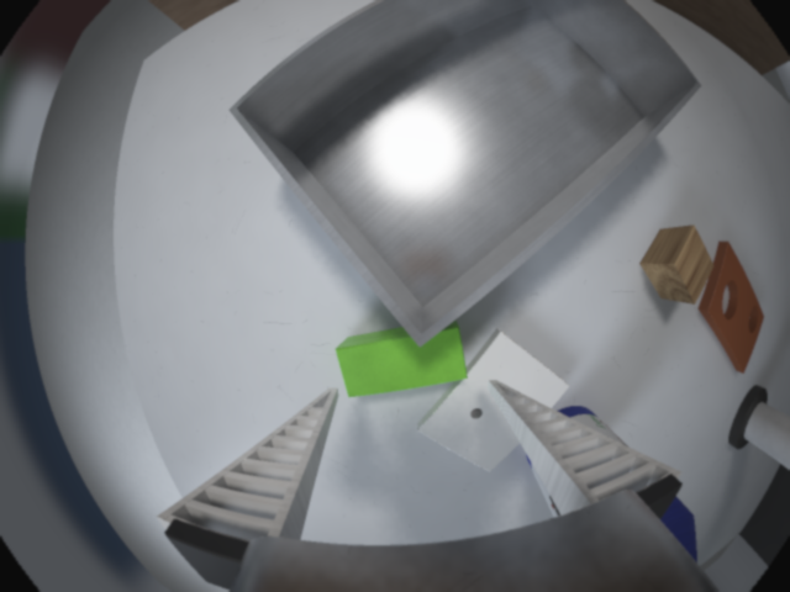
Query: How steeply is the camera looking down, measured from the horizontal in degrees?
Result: 82
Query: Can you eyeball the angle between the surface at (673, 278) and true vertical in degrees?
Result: 1
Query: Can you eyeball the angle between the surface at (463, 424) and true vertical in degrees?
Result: 90
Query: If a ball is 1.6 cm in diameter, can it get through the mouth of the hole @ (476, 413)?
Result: No
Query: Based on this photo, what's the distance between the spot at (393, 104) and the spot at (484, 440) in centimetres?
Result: 23.6
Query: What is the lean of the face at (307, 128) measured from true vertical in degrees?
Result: 1
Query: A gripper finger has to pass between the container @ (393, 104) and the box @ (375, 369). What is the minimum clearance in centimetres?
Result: 0.5
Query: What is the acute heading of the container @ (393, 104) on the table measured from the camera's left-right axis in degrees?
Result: 40
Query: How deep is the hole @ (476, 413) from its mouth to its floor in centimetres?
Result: 0.7
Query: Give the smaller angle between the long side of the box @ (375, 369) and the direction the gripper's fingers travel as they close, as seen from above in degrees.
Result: 10
